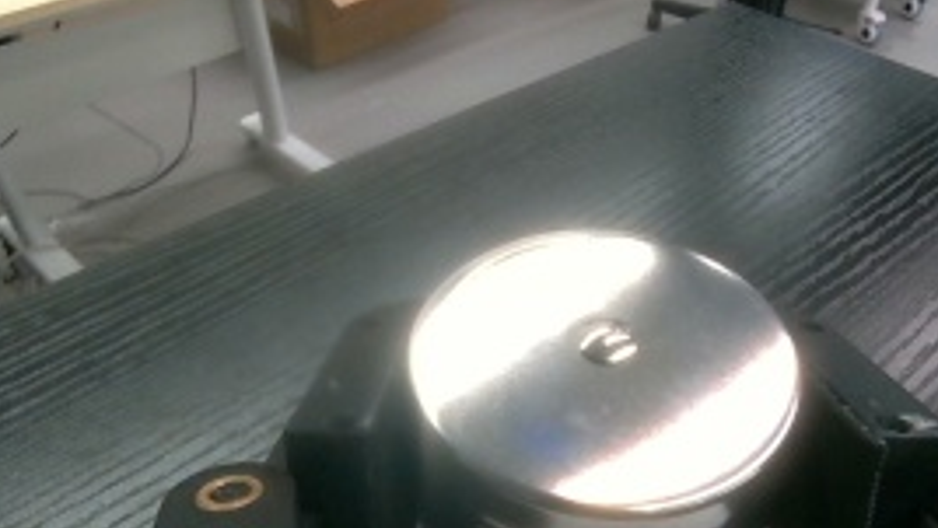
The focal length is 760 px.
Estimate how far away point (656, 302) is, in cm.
7.2
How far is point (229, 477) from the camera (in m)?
0.07
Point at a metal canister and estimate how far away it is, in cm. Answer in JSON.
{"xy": [603, 354], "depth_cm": 6.7}
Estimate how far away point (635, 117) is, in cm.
27.8
